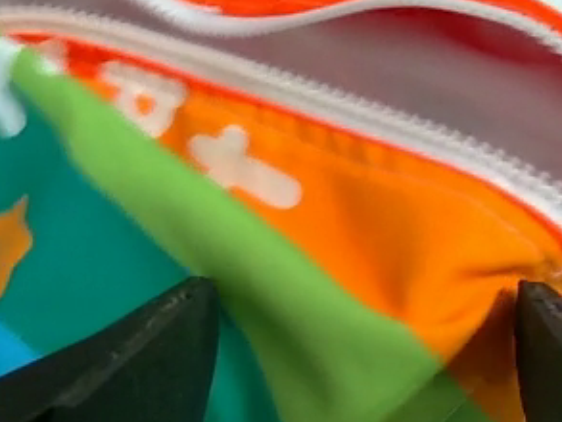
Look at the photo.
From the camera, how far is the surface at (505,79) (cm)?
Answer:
Around 15.6 centimeters
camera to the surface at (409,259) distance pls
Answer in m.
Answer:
Around 0.141 meters
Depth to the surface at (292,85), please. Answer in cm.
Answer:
Around 17.5 centimeters
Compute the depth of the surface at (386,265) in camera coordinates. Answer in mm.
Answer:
Around 144 millimeters
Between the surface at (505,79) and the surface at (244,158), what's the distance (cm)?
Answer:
Around 6.1 centimeters
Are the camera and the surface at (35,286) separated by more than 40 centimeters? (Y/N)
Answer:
N
